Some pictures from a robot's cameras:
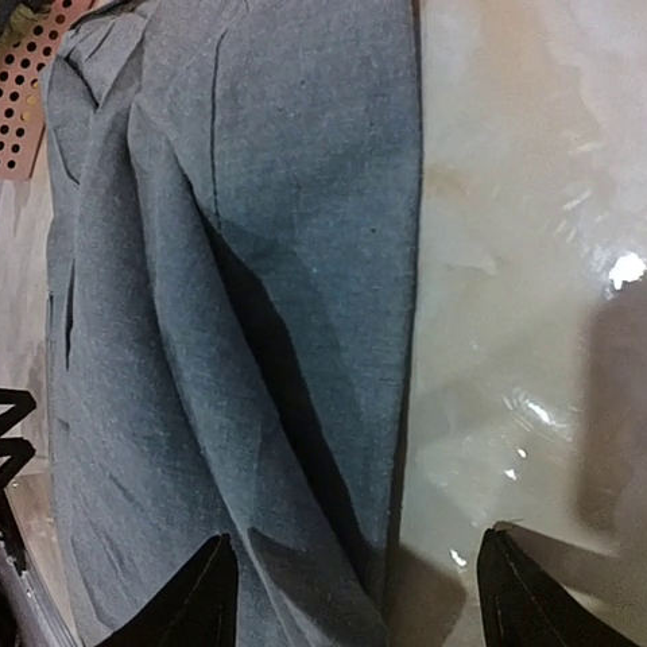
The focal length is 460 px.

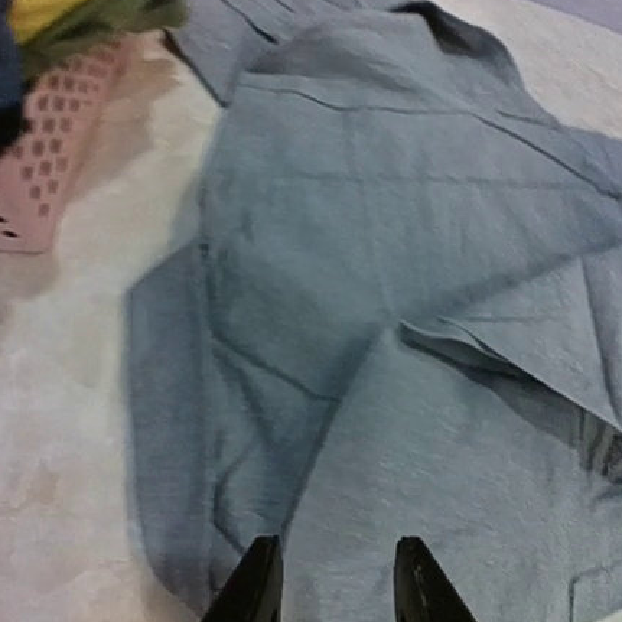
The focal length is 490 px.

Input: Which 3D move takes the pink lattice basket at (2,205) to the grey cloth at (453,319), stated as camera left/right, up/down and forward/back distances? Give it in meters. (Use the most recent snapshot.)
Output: Right: 0.204 m, down: 0.051 m and forward: 0.038 m
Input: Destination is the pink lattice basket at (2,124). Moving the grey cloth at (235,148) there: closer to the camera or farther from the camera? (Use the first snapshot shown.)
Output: Farther
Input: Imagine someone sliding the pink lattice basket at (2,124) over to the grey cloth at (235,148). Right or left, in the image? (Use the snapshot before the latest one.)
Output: Right
